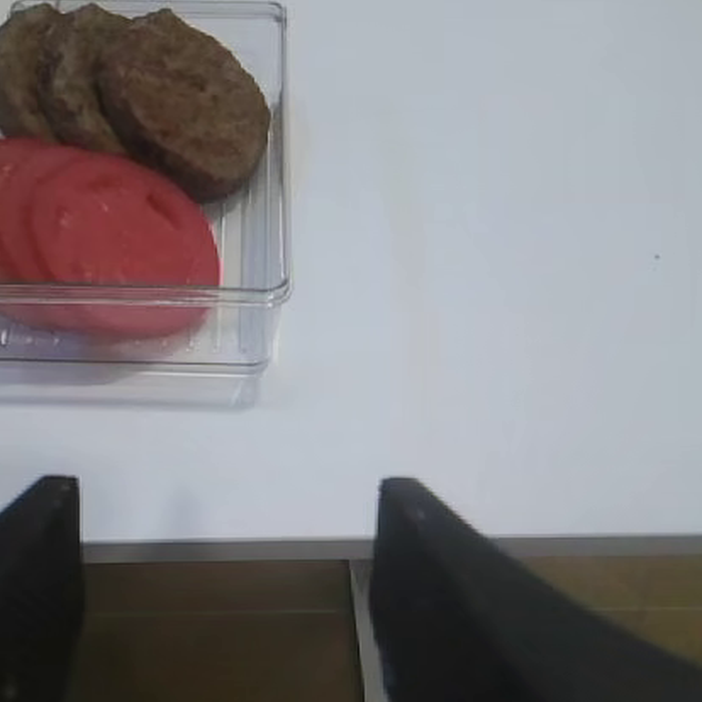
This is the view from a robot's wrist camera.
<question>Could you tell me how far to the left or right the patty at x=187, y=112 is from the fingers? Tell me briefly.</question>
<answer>Estimate: 0.017m left.</answer>
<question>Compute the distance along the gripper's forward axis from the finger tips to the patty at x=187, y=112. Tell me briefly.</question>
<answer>Roughly 0.265m.</answer>
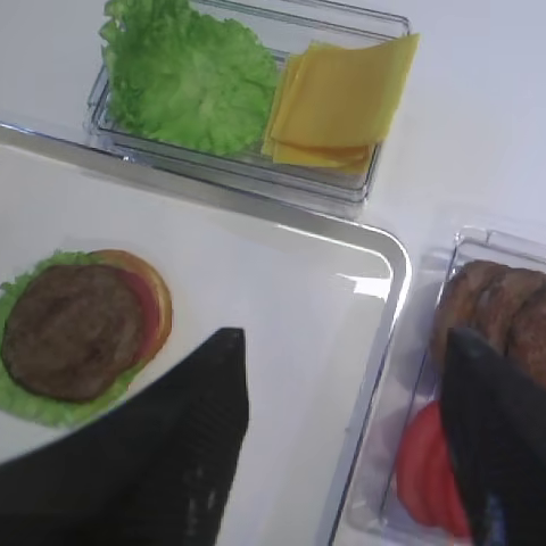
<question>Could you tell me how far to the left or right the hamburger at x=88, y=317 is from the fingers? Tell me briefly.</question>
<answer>Estimate: 0.167m left.</answer>
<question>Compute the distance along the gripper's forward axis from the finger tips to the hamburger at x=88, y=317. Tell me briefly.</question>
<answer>Roughly 0.219m.</answer>
